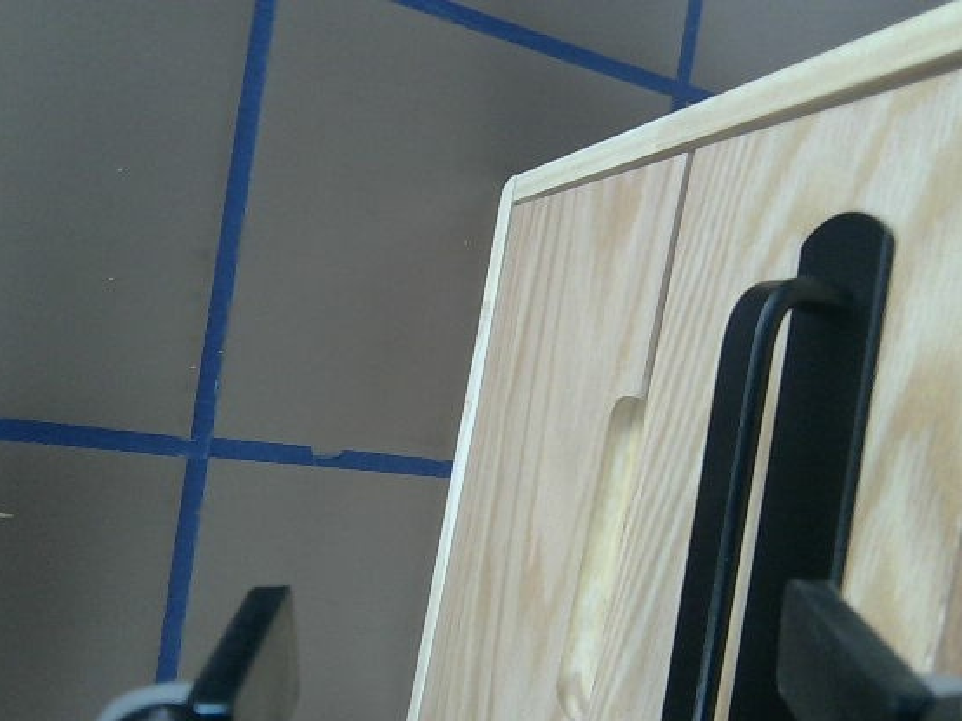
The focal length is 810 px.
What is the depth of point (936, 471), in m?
0.19
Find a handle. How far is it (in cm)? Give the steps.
Location: (836, 296)
Edges: (696, 514), (845, 538)
Size in pixels = √((845 - 696)² + (538 - 514)²) = 151 px
Physical size ≈ 3.6 cm
Distance from the camera = focal length × physical size / size in pixels = 810 × 3.6 / 151 = 19.3 cm
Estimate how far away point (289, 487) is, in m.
0.41
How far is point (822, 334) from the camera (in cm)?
21.5
